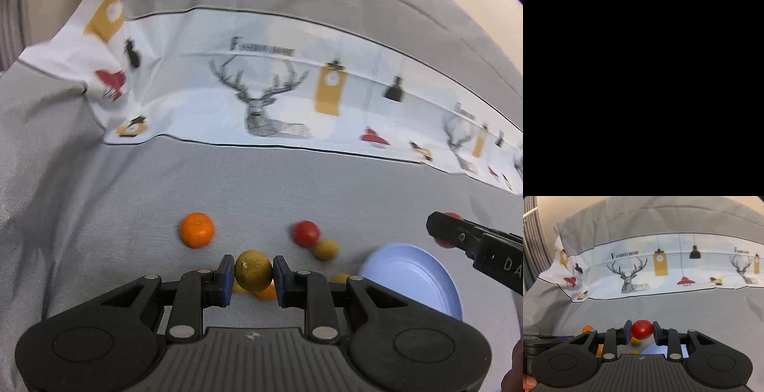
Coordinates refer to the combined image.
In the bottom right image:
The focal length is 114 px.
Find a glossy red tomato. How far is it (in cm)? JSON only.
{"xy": [642, 329], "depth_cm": 13.4}
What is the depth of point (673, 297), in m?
0.41
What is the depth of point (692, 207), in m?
0.35
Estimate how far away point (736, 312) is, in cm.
28.9
